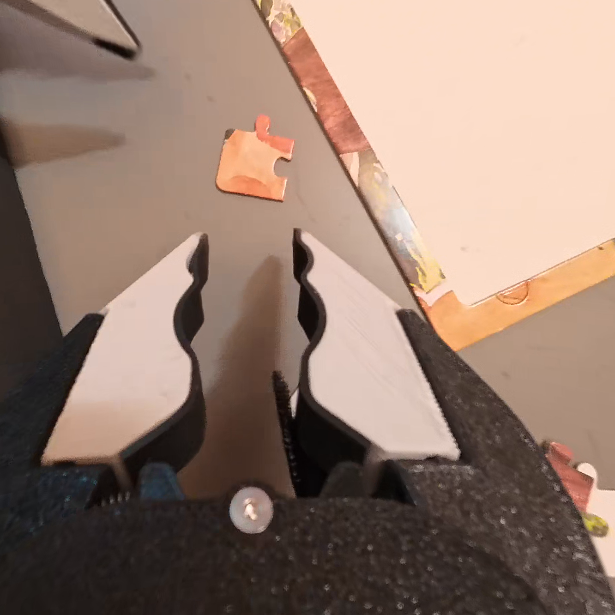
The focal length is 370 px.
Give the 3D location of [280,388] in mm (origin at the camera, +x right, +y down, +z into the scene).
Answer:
(-14, 34, 168)

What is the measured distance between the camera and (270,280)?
0.561 ft

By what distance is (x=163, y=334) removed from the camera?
0.273 feet

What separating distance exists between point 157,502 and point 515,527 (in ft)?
0.167

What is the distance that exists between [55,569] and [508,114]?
22.7 centimetres

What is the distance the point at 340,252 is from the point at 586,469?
0.134m

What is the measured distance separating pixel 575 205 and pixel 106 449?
0.212 metres

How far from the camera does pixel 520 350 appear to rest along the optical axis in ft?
0.591

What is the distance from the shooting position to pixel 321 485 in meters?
0.167

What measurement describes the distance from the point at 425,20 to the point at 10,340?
246 mm

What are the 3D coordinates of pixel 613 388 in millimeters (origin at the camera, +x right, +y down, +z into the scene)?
(127, 32, 183)

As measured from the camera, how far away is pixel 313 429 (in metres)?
0.077

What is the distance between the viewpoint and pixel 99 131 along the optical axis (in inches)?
6.49

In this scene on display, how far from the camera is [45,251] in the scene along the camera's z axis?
0.160m

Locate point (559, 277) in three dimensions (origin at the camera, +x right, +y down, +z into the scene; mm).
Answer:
(109, -15, 183)

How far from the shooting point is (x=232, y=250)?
170 millimetres

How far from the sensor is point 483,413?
0.076 meters
